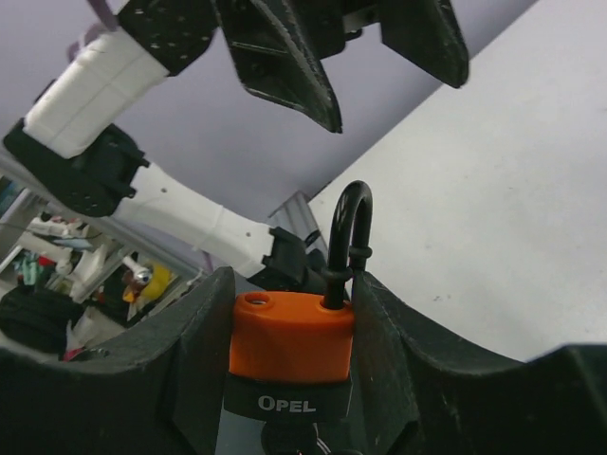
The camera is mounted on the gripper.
**Question:** Would you say pixel <196, 225> sits under 90cm away from the camera?
**Answer:** Yes.

**Question:** How far away from the viewer does pixel <544, 151> sit (cm)?
**Answer:** 53.7cm.

**Question:** What's the camera's distance to pixel <390, 122> (cm)?
**Answer:** 82.5cm.

